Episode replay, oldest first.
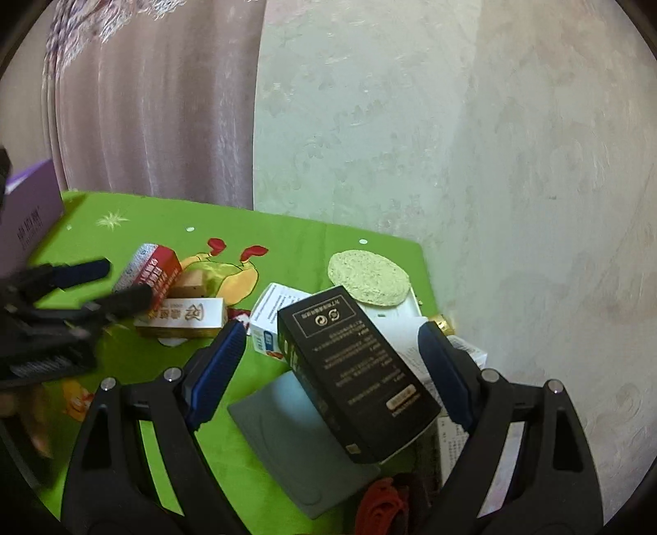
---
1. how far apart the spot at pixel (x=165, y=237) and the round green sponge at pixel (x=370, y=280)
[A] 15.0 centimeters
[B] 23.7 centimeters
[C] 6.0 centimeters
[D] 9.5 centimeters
B
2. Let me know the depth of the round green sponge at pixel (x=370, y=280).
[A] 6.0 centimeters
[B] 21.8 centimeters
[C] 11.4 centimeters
B
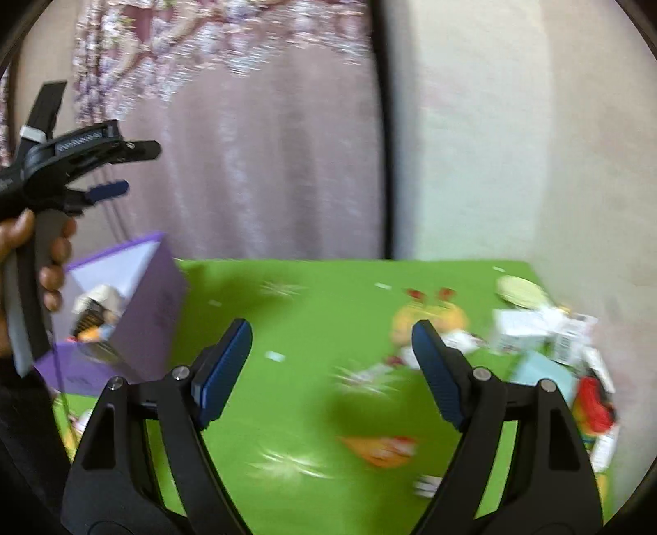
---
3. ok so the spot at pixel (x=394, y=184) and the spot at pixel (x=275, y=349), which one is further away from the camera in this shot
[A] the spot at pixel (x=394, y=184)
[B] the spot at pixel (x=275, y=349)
A
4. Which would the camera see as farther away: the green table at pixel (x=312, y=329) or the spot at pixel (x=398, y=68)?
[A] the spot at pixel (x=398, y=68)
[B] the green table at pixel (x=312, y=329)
A
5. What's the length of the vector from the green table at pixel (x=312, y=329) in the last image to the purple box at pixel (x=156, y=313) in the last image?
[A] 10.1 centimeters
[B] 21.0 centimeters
B
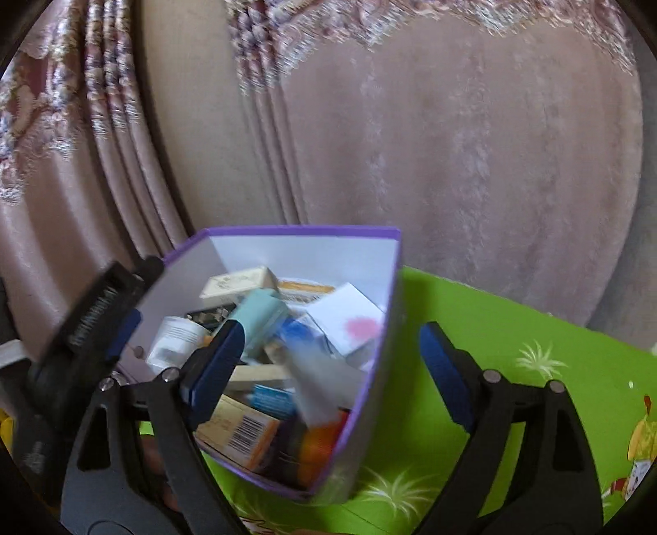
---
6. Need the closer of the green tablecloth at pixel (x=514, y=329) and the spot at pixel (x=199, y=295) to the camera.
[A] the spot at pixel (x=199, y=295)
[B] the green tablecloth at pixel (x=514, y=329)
B
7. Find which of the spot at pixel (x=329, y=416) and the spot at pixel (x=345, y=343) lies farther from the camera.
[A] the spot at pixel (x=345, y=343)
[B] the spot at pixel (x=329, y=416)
A
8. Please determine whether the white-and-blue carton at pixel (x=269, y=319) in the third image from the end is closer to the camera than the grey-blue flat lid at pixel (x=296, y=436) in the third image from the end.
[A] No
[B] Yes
A
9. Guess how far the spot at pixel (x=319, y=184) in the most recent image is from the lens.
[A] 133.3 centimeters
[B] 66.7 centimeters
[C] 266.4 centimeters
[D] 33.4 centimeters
B
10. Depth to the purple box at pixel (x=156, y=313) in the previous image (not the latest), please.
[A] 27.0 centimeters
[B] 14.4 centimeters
A
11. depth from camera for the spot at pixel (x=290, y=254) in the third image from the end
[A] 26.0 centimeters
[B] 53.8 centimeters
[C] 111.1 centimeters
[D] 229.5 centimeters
A
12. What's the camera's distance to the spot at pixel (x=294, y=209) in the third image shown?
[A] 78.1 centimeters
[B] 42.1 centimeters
A
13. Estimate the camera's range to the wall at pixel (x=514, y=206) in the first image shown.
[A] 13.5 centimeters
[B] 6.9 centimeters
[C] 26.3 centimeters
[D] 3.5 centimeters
A
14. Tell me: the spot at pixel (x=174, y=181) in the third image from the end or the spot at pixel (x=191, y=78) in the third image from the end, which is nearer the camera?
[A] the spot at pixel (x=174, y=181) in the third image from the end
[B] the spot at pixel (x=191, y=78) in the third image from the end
B
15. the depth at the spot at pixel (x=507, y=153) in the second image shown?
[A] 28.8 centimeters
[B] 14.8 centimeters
A
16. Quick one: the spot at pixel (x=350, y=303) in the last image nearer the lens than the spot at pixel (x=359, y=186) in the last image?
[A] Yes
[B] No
A
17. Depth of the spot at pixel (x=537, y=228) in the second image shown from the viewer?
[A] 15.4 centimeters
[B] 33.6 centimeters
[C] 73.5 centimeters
B
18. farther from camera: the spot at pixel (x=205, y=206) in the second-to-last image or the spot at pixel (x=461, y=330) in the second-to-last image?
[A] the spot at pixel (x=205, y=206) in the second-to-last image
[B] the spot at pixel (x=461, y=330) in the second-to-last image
A
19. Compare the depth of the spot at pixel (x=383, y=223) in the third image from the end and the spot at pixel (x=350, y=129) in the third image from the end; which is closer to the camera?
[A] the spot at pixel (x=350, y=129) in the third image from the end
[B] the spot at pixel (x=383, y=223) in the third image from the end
A
